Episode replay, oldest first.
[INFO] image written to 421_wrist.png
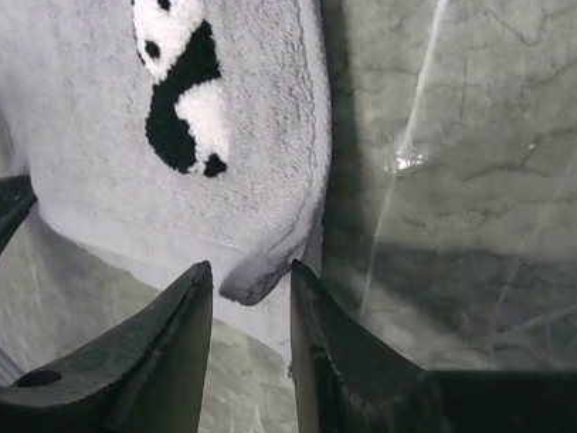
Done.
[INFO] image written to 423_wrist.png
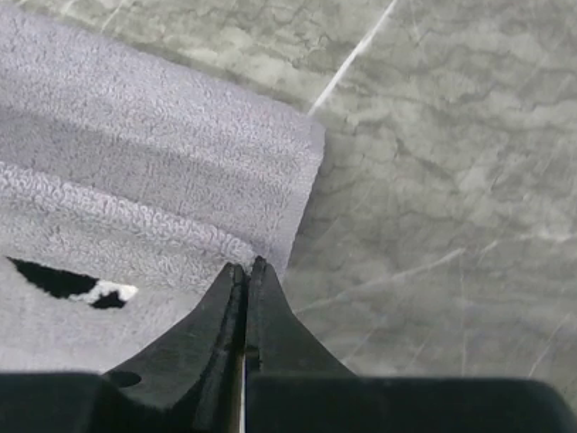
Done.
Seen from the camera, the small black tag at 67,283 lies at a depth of 198 mm.
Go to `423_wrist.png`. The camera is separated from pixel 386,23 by 216 mm.
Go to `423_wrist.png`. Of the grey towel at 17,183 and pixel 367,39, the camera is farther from pixel 367,39.
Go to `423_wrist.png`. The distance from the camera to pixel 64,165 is 195 mm.
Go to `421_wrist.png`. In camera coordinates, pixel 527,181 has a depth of 112 mm.
